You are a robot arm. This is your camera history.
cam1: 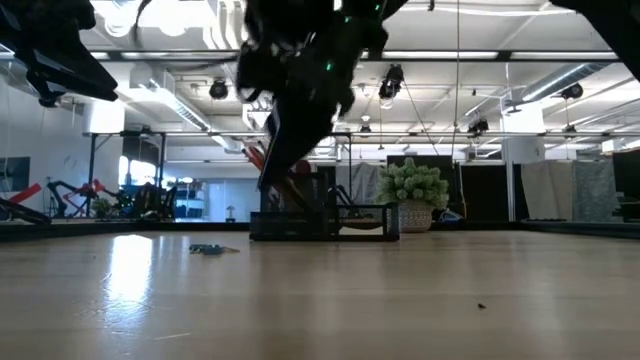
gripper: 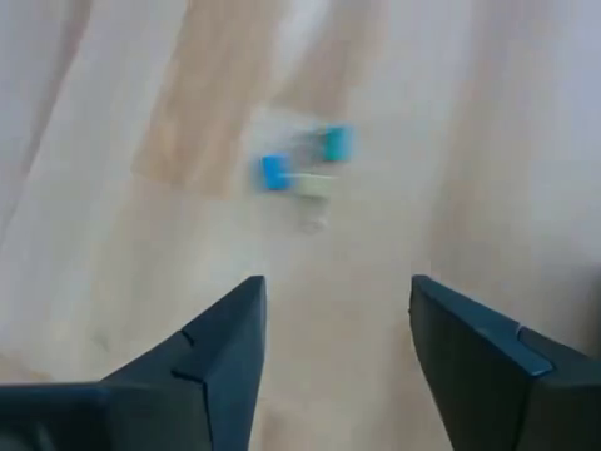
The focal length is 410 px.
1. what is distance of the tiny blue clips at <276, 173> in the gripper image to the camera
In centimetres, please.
around 19 centimetres
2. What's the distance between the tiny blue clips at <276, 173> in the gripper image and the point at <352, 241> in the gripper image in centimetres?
around 5 centimetres
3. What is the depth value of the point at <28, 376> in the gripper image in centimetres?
around 18 centimetres
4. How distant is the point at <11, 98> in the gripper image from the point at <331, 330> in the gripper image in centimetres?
around 19 centimetres
